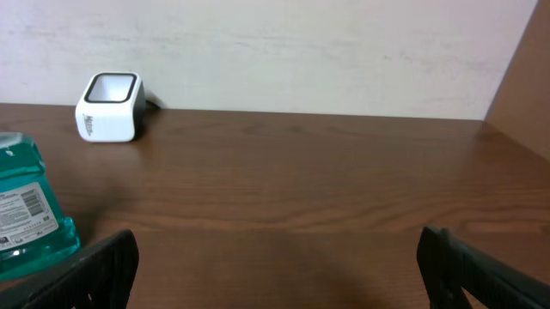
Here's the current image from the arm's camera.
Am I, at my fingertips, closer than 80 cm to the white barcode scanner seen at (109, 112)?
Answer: Yes.
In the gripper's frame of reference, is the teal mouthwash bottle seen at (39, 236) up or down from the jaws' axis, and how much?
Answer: Down: 4 in.
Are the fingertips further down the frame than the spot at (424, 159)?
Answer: Yes.
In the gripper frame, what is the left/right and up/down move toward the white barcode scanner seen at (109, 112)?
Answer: Left: 10 in, down: 2 in.
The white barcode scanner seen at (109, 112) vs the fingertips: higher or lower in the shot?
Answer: Higher.
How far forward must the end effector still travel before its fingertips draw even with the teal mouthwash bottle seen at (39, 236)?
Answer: About 5 in.
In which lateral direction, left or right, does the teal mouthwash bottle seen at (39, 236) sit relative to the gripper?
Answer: Left.
